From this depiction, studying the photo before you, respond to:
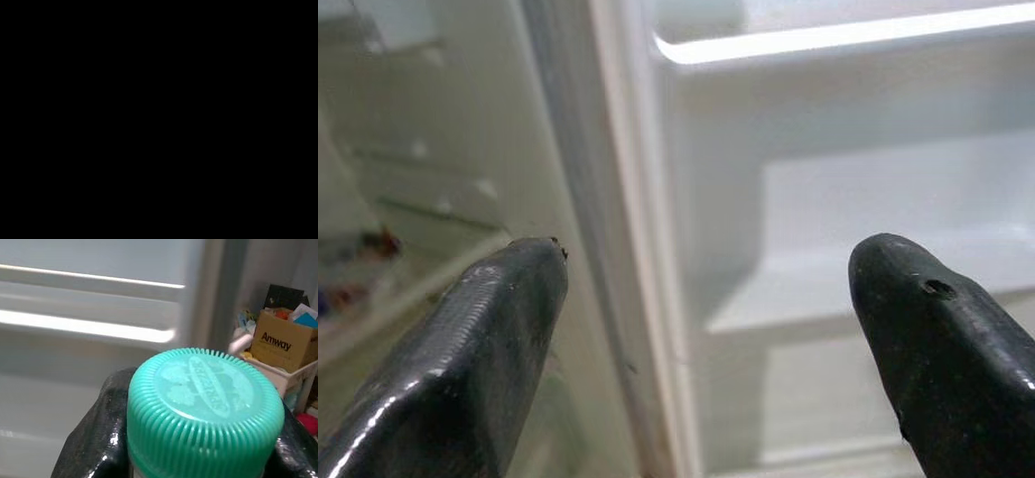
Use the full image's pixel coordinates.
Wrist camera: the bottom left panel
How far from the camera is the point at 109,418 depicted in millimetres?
65

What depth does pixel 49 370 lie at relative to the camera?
13.53 inches

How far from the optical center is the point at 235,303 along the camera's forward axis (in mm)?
272

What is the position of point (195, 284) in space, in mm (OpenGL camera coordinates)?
(28, 58, -215)

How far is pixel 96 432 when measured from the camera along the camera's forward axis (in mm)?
62

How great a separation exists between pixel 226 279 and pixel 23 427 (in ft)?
1.100

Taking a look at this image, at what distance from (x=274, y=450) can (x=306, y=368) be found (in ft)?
5.097

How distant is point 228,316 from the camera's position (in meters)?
0.267

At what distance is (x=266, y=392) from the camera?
0.214ft

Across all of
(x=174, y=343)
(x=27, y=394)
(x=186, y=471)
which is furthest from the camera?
(x=27, y=394)

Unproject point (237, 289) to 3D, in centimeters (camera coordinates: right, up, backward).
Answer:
(7.5, 6.7, -26.4)

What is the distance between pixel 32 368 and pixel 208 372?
32.9 centimetres

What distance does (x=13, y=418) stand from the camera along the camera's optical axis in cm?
38.7

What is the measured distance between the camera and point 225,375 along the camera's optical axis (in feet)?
0.220

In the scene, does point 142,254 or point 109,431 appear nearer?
point 109,431

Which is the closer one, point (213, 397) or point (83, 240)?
point (213, 397)

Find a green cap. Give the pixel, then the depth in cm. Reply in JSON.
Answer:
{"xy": [206, 414], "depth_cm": 5.7}

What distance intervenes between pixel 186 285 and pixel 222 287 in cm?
4.4
